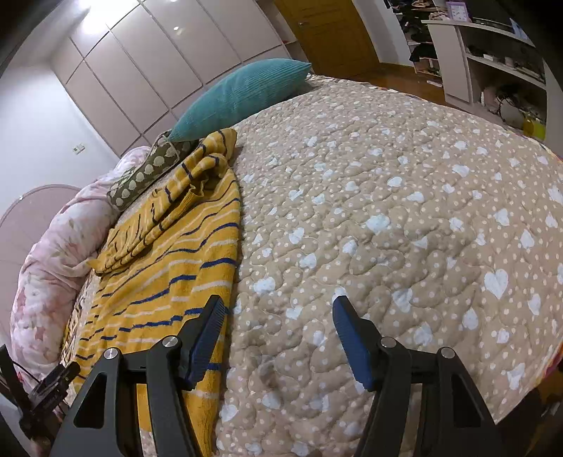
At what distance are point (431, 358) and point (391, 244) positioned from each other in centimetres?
8.4

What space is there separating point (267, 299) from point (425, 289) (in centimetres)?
10.7

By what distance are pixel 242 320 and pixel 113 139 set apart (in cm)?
268.7

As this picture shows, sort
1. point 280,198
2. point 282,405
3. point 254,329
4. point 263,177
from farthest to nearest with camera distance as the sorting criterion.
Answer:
point 263,177 > point 280,198 > point 254,329 > point 282,405

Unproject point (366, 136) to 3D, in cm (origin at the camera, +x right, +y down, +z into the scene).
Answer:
(10.3, -12.3, 21.5)

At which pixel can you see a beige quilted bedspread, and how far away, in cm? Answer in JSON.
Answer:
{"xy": [404, 210], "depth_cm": 13.7}

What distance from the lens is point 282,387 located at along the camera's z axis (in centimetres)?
10.8

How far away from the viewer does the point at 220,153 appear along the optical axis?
321mm

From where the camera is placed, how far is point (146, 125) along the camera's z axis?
1.73 metres

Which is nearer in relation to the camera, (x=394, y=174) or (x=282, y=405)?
(x=282, y=405)

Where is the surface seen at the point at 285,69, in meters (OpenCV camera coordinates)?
(0.016, -0.399, 0.381)

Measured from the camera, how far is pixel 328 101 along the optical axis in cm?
34.1

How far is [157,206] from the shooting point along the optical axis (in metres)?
0.29

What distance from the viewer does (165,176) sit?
59.6 cm

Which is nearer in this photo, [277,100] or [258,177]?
[258,177]

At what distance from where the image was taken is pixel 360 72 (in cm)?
203.9

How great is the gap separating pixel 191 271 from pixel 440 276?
0.665 feet

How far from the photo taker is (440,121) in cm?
17.3
